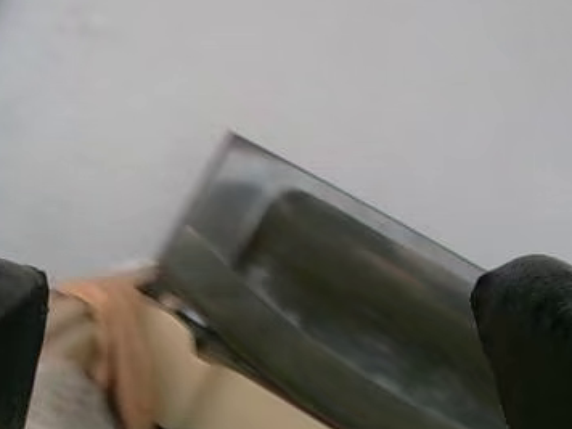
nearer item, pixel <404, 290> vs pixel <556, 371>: pixel <556, 371>
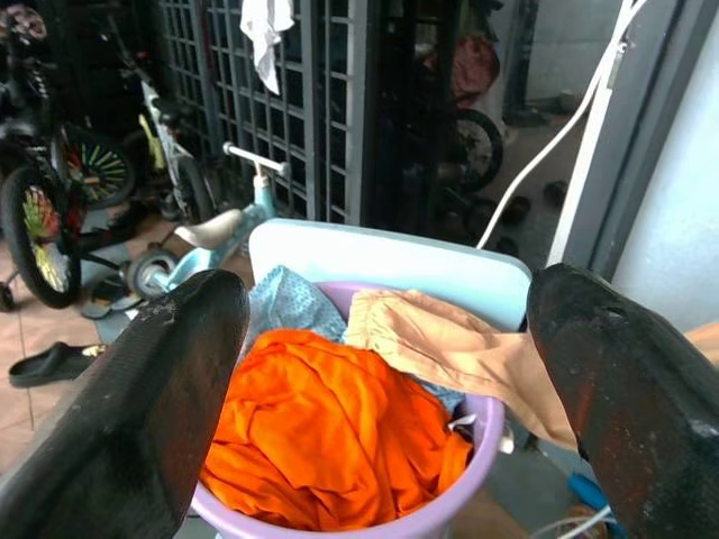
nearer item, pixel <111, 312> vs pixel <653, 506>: pixel <653, 506>
